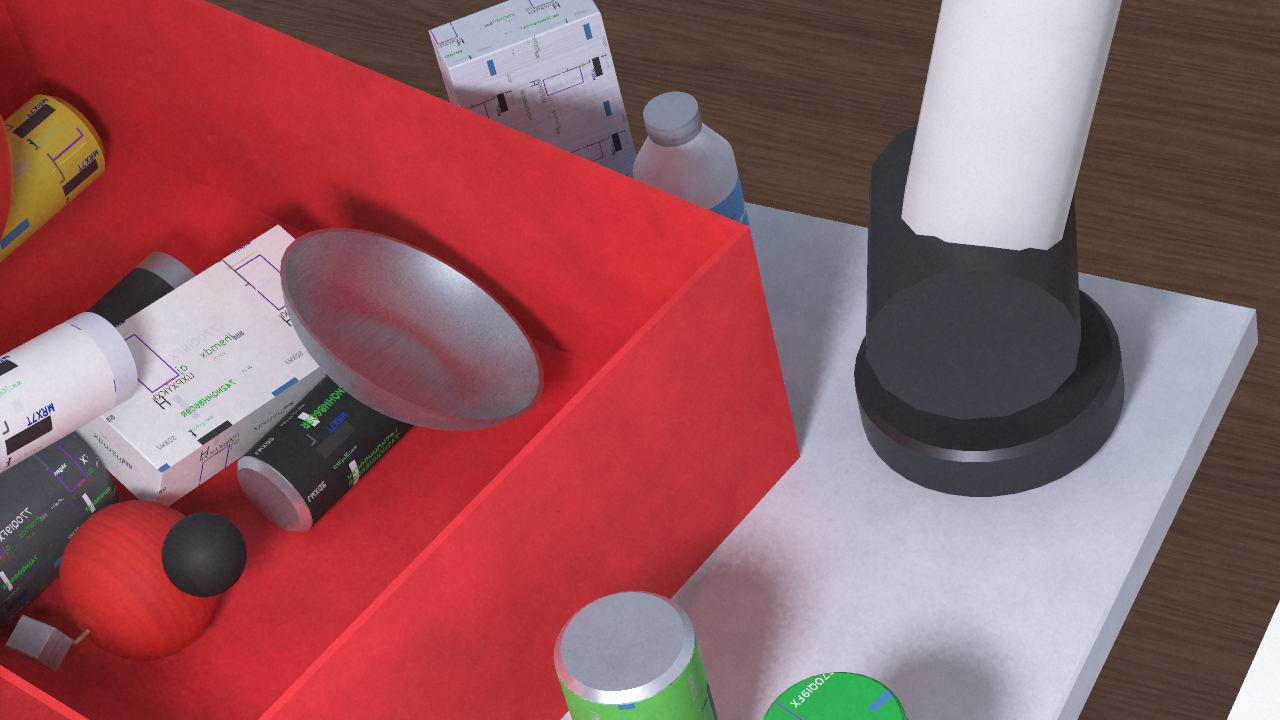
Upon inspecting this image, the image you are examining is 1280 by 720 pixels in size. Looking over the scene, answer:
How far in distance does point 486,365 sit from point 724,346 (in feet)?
0.59

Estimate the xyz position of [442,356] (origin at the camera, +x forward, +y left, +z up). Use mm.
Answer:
(1676, 107, 2)

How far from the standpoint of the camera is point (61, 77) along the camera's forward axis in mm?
1913

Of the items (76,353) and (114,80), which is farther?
(114,80)

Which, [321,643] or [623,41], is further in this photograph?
[623,41]

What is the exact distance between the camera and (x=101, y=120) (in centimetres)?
191.7

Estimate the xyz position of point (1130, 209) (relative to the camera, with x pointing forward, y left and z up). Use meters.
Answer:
(2.994, -0.475, 0.146)

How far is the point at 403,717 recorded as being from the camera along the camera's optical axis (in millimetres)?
1440

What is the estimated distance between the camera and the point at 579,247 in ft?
5.37

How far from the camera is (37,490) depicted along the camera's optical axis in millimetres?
1626

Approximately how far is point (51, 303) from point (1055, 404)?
0.62 metres

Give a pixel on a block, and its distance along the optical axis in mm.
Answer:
(39,643), 1569 mm

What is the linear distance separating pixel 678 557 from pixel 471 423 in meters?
0.13

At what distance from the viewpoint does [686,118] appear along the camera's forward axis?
1.65m

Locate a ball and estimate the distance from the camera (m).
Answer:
(204, 554), 1.539 m

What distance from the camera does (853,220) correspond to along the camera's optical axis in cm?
305.5

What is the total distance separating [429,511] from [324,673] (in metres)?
0.29

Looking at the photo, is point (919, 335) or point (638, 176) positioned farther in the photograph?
point (638, 176)

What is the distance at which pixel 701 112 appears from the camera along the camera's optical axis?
3.21m
